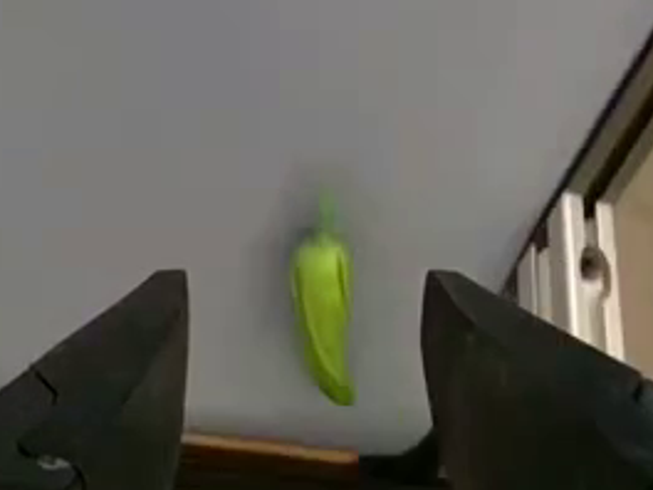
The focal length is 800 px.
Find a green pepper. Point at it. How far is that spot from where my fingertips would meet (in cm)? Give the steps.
Where the fingertips would meet: pixel (282, 305), depth ≈ 11.0 cm
Green pepper: pixel (322, 315), depth ≈ 20.9 cm
Ahead = object depth - fingertip depth = 20.9 - 11.0 = 9.9 cm
Right of the fingertips ≈ 2.0 cm
Down from the fingertips ≈ 2.0 cm
Total distance = √(ahead² + right² + down²) = √(9.9² + 2.0² + 2.0²) = 10.3 cm
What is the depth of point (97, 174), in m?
0.191
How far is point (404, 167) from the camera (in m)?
0.215
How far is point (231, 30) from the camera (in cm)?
18.2
